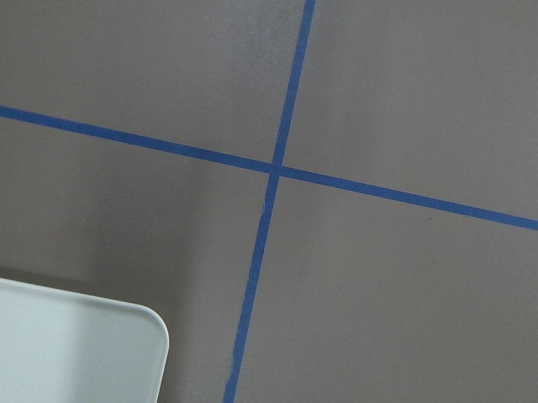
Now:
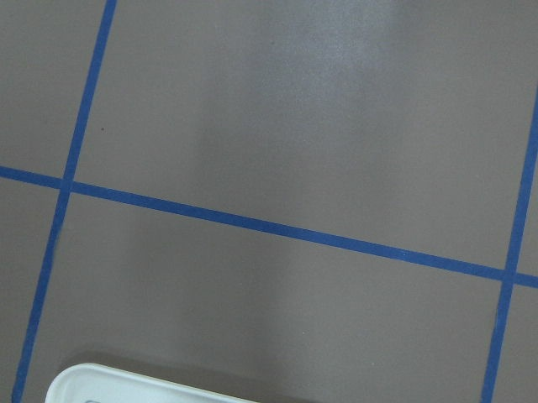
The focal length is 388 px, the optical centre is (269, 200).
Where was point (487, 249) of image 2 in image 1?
[256, 145]
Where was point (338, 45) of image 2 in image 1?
out of view
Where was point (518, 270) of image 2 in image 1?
[283, 164]
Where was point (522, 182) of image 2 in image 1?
[288, 86]
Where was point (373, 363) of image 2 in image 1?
[148, 250]
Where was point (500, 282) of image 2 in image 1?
[267, 174]
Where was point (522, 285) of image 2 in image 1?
[287, 177]
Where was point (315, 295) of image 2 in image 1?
[93, 186]
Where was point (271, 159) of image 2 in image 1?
[53, 58]
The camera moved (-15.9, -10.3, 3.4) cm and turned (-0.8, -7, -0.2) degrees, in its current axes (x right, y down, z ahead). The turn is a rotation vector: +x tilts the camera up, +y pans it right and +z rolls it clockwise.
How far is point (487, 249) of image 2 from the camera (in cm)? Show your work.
Match in image 1: (256, 145)
Lens distortion: small
Corrected for the turn = (256, 145) rotated by (0.8, 7, 0.2) degrees = (304, 139)
Shift in x = 304 - 487 = -183 px
Pixels from centre = 304 - 269 = 35 px
Depth = (focal length * move right - pixels from centre * move ahead) / shift = (388 * (-15.9) - 35 * 3.4) / (-183) = (-6169.2 - 119) / (-183) = -6288.2 / (-183) = 34.4 cm
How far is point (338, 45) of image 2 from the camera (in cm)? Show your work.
Match in image 1: out of view, so can't triangulate
Depth ≈ 35.4 cm
